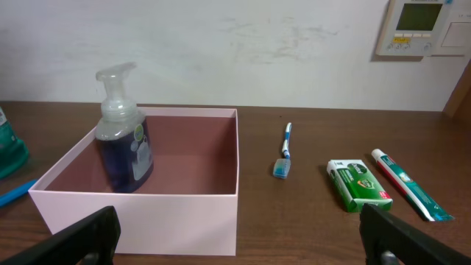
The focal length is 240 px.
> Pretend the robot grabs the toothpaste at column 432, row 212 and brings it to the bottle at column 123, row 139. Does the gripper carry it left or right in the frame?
Left.
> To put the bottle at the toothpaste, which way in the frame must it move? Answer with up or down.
Down.
